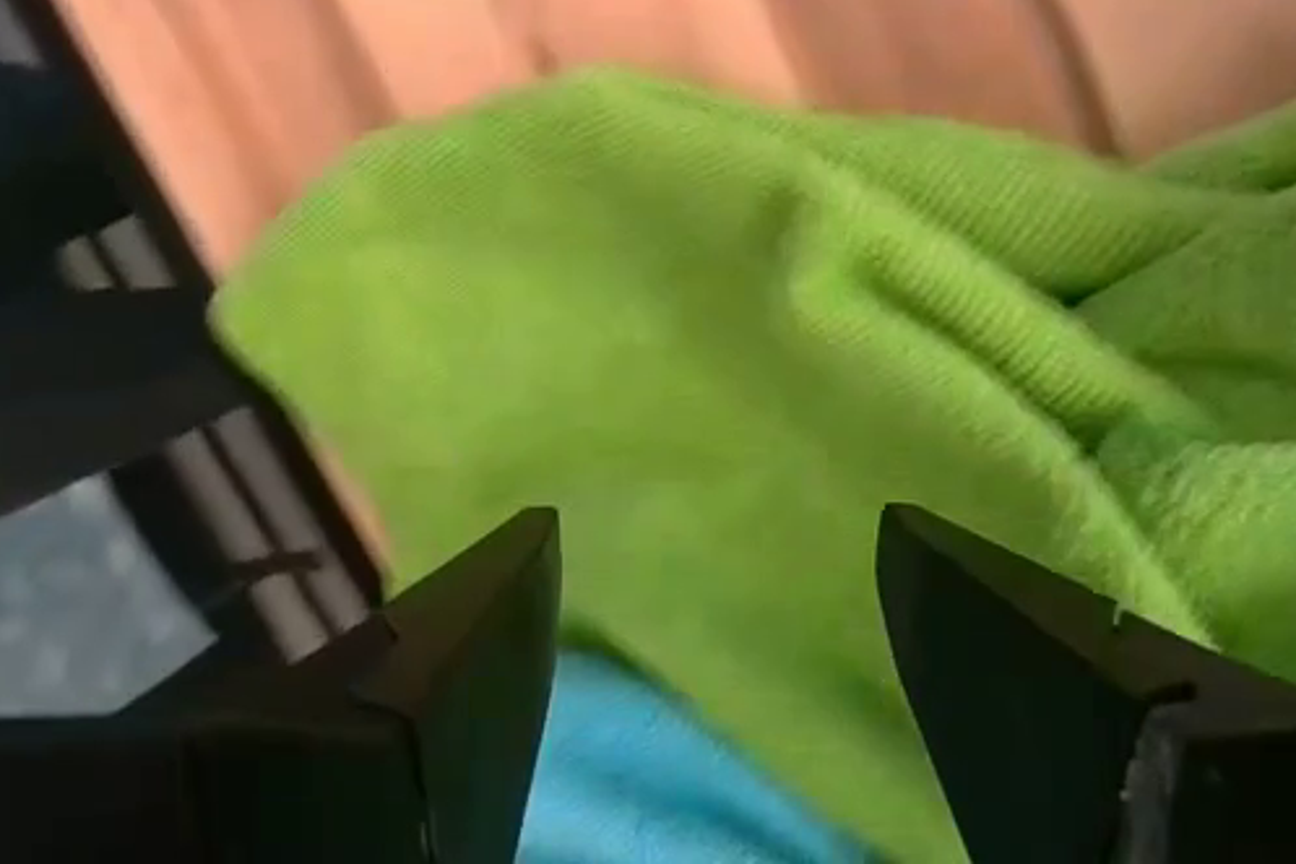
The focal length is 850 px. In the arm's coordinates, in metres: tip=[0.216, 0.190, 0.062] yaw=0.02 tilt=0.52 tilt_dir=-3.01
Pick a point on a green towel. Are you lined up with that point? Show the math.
Green towel: pixel (847, 266)
Where the gripper would land: (851, 402)
Error right in the image ~ -0.004 m
Error up in the image ~ 0.024 m
Image right, in the arm's axes = (cos(yaw), sin(yaw)) = (cos(0.02), sin(0.02)) = (1.000, 0.020)
Image up, in the arm's axes = (-sin(yaw), cos(yaw)) = (-0.020, 1.000)
Move = error right * image right + error up * image up = -0.004 * (1.000, 0.020) + 0.024 * (-0.020, 1.000) = (-0.004, 0.024) m
New position = tip + move = (0.216, 0.190) + (-0.004, 0.024) = (0.212, 0.214) m
Distance to move = sqrt((-0.004)**2 + 0.024**2) = 0.024 m
Lined up (within 0.02 m)? 0.024 >= 0.02, so no
